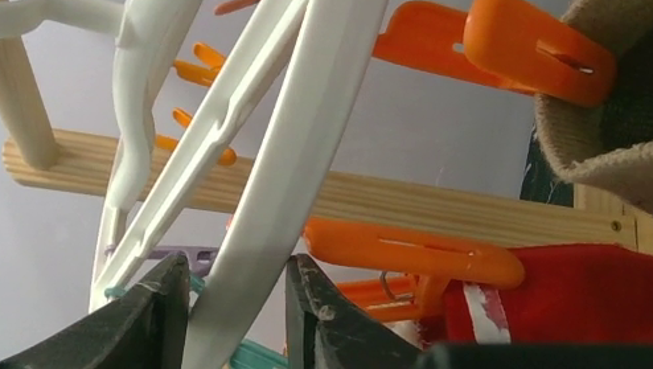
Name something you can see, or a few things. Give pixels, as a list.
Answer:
- white round plastic drying ring [284, 140]

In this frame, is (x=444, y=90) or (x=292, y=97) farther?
(x=444, y=90)

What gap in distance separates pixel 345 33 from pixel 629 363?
0.10m

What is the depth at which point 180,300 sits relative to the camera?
133 mm

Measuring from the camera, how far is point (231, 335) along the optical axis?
14.3 cm

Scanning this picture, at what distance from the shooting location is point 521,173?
820mm

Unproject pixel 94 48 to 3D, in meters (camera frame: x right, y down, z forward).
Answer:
(-0.286, -0.168, 0.682)

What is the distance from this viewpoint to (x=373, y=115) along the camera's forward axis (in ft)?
2.51

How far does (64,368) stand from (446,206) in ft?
1.56

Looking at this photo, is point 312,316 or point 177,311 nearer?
point 312,316

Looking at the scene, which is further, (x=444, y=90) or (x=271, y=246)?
(x=444, y=90)

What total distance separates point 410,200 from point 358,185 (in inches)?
1.92

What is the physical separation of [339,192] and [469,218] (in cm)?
12.5

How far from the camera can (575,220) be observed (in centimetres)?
57.0

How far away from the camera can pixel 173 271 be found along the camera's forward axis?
0.13m

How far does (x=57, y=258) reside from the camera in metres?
0.66

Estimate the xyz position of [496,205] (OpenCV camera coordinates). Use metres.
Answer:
(0.154, 0.020, 0.546)

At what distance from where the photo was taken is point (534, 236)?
1.805 feet
